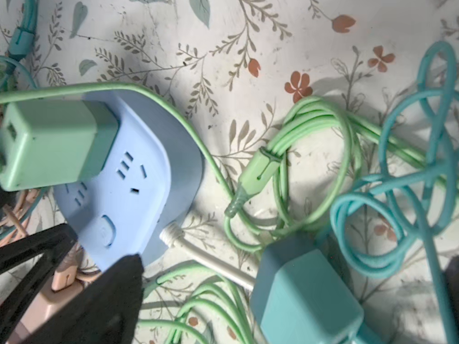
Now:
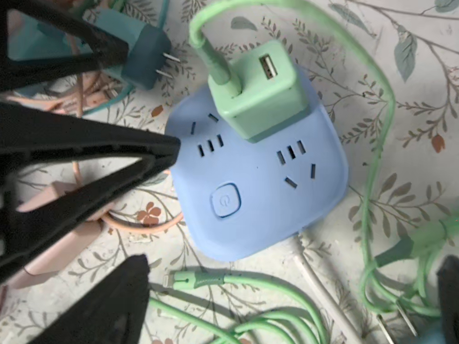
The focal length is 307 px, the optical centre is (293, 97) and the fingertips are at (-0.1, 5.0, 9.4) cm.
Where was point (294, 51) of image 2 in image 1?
[125, 63]
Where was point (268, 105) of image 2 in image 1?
[35, 159]
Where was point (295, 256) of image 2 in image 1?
[173, 244]
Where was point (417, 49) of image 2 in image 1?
out of view
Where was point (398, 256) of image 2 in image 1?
[240, 200]
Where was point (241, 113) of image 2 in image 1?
[19, 180]
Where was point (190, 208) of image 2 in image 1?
[91, 250]
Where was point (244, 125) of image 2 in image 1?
[47, 180]
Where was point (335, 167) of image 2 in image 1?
[157, 157]
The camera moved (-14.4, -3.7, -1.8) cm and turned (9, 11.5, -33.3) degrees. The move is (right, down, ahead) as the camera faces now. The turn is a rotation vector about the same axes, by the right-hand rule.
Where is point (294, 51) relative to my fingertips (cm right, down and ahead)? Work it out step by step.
In image 1: (125, 63)
Lens distortion: small
With the camera's turn undone = (125, 63) rotated by (-9, -11.5, 33.3) degrees = (84, -6)
Shift in x = 84 - 294 = -210 px
Pixels from centre = 84 - 293 = -209 px
Depth = (focal length * move right - pixels from centre * move ahead) / shift = (307 * (-14.4) - (-209) * (-1.8)) / (-210) = (-4420.8 - 376.2) / (-210) = -4797 / (-210) = 22.8 cm
Right of the camera ~ 0.1 cm
Down from the camera ~ -3.2 cm
Offset = (right, down, depth) - fingertips = (0.1, -3.2, 22.8) - (-0.1, 5.0, 9.4) = (0.2, -8.2, 13.4) cm
Between the fingers? no
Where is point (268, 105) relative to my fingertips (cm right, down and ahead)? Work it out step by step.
In image 1: (35, 159)
Lens distortion: small
With the camera's turn undone = (35, 159) rotated by (-9, -11.5, 33.3) degrees = (-97, 16)
Shift in x = -97 - 268 = -365 px
Pixels from centre = -97 - 293 = -390 px
Depth = (focal length * move right - pixels from centre * move ahead) / shift = (307 * (-14.4) - (-390) * (-1.8)) / (-365) = (-4420.8 - 702) / (-365) = -5122.8 / (-365) = 14.0 cm
Right of the camera = (x - centre x) * depth / focal length = (268 - 293) * 14.0 / 307 = -1.1 cm
Down from the camera = (y - centre y) * depth / focal length = (105 - 97) * 14.0 / 307 = 0.4 cm
Offset = (right, down, depth) - fingertips = (-1.1, 0.4, 14.0) - (-0.1, 5.0, 9.4) = (-1.0, -4.6, 4.6) cm
Between the fingers? no
